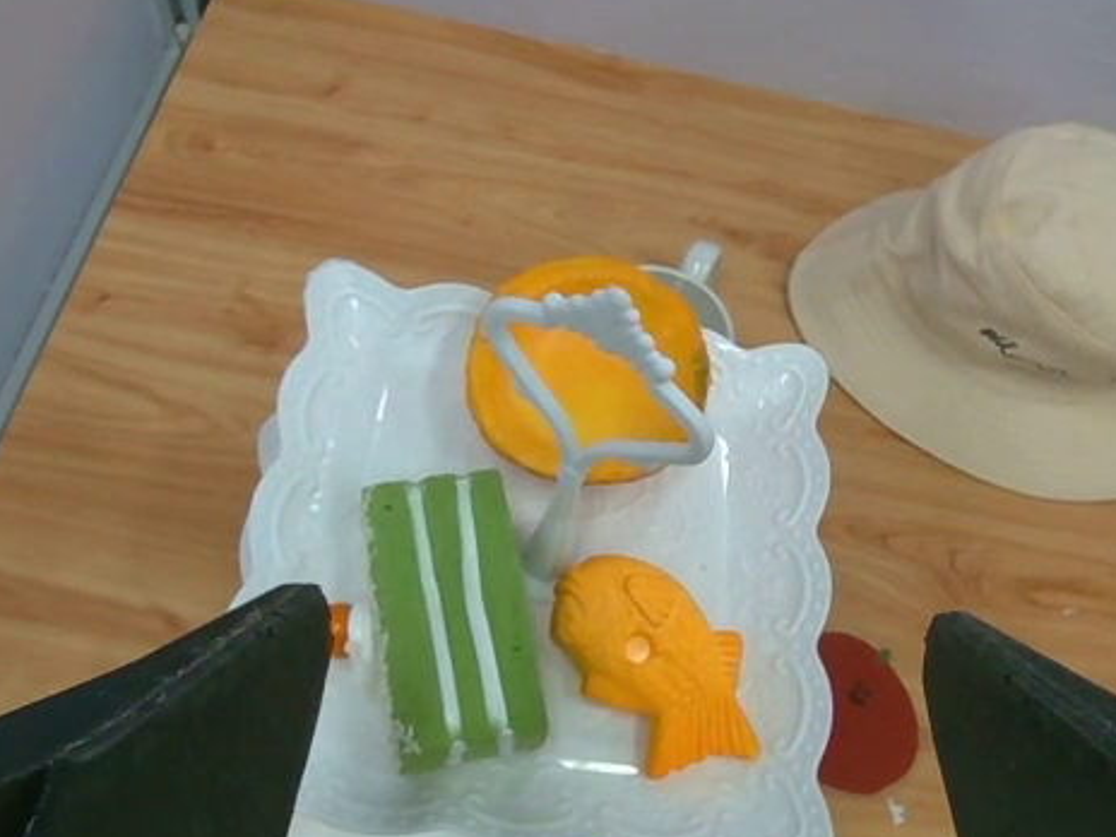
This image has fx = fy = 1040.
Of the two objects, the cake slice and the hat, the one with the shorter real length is the cake slice.
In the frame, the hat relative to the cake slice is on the right.
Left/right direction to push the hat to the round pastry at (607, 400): left.
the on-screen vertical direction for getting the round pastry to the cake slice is down
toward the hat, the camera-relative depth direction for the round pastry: farther
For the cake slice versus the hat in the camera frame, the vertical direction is down.
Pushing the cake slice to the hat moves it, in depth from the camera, farther
